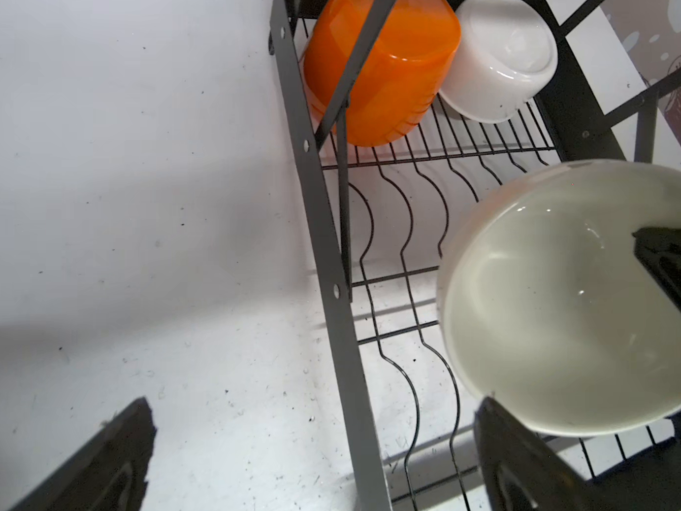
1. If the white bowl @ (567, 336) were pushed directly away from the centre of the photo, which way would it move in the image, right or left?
Right
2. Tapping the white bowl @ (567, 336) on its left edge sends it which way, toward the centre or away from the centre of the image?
Away from the centre
